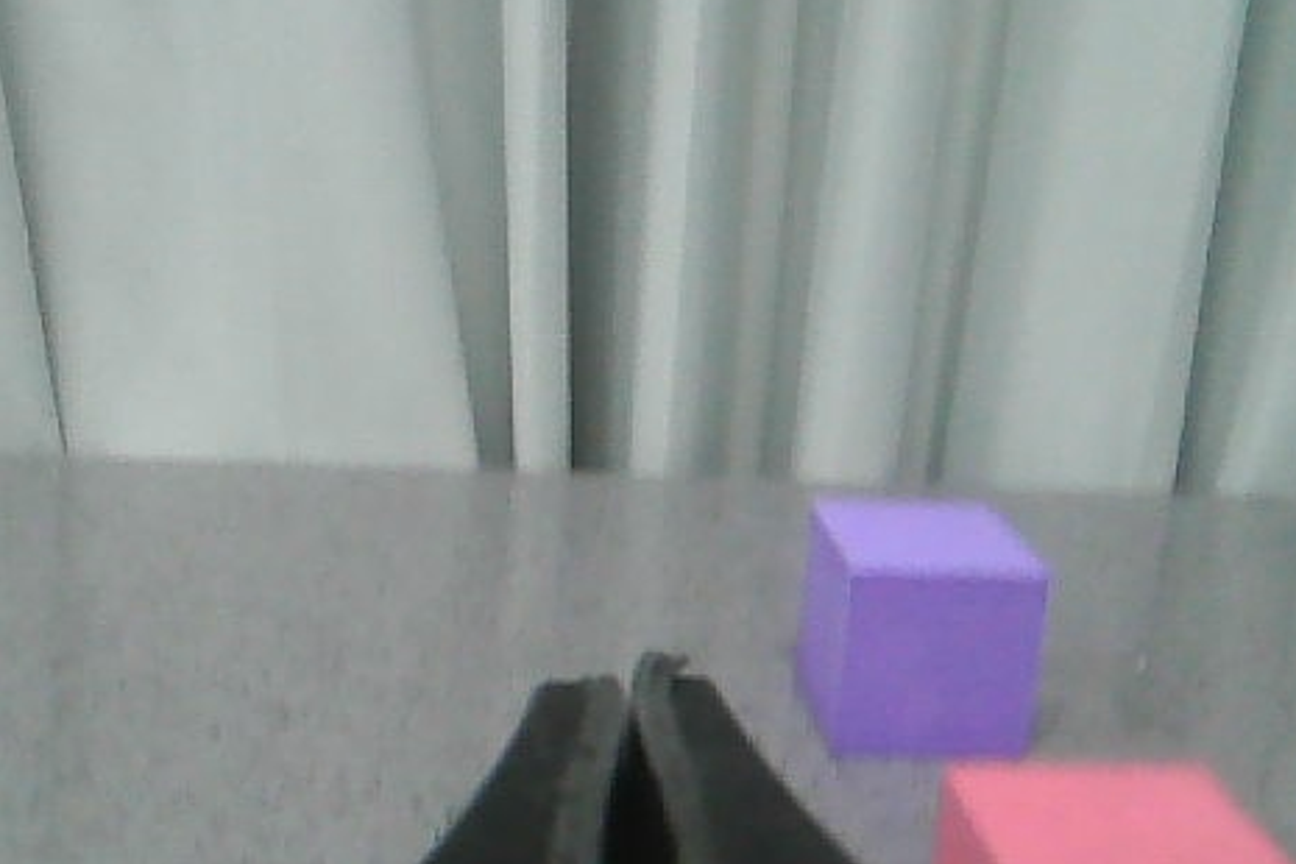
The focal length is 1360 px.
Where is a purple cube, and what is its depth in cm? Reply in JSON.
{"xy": [926, 595], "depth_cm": 40.8}
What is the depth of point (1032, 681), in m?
0.417
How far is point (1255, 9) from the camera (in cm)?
64.8
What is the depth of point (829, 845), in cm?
8.8
